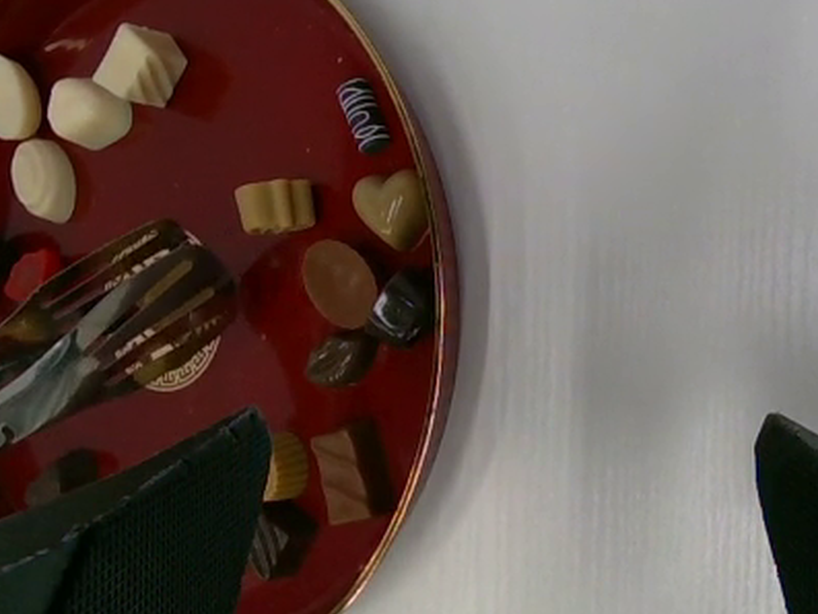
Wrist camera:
Input: What's the actual width across the chocolate at <341, 363>? [cm]
Output: 2.4 cm
Input: what is distance between the chocolate at <341, 363> and the red plate at <270, 46>
[cm]
Output: 12.6 cm
